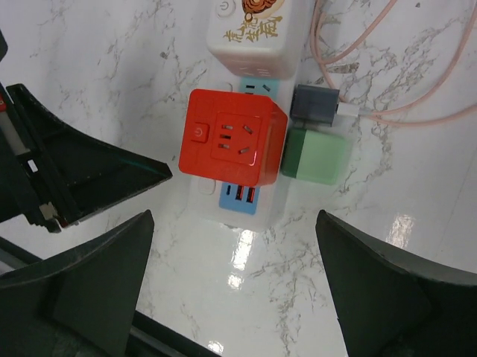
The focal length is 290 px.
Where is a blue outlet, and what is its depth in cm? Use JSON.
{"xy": [237, 198], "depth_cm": 25.2}
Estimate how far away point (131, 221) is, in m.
0.131
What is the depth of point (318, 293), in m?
0.261
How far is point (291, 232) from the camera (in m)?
0.268
